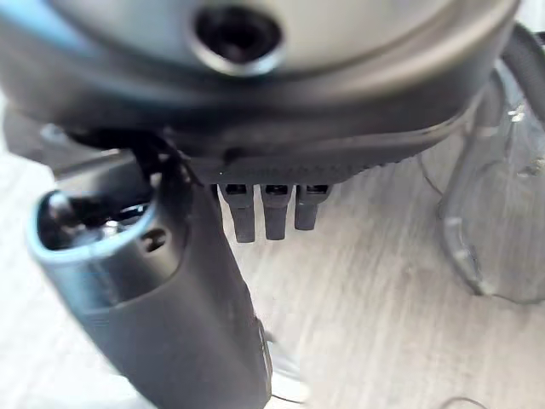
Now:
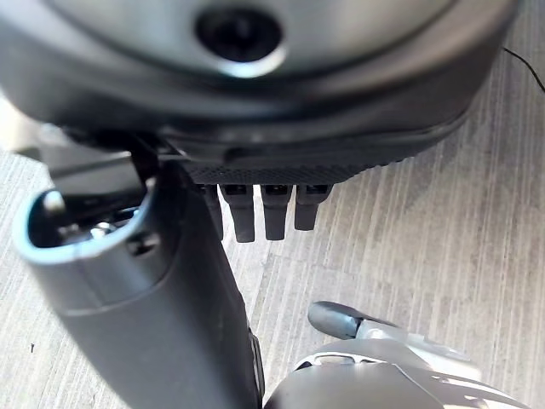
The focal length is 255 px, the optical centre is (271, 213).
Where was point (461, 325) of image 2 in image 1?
[321, 336]
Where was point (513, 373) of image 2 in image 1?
[352, 377]
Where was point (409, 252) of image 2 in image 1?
[292, 270]
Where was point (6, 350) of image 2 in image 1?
out of view
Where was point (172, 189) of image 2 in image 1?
on the gripper
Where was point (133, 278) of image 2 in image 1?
moved
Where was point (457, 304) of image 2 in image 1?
[321, 318]
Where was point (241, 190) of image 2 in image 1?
on the gripper
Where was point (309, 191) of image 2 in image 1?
on the gripper
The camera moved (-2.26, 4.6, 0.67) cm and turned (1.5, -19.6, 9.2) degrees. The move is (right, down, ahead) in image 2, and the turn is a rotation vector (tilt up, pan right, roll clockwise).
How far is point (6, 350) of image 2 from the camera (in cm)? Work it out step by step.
In image 1: out of view, so can't triangulate
Depth by eye ≈ 65.6 cm
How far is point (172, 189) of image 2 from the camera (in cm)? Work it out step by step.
In image 1: it moves with the camera, so can't triangulate
Depth by eye ≈ 6.2 cm
